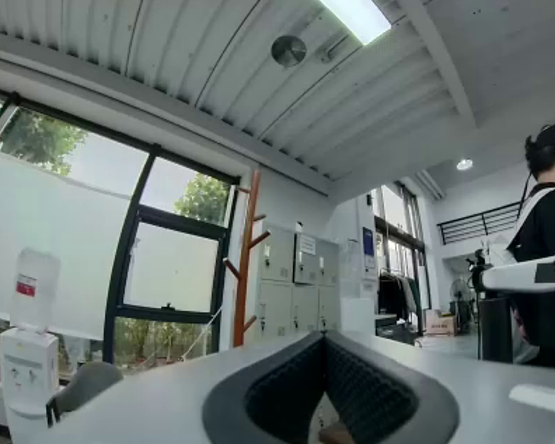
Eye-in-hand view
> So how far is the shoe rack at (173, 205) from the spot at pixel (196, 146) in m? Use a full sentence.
I can't tell, because I don't see any shoe rack.
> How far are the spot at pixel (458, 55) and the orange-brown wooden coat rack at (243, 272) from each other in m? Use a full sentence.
A string stretched from the spot at pixel (458, 55) to the orange-brown wooden coat rack at (243, 272) would measure 2.14 m.
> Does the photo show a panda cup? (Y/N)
N.
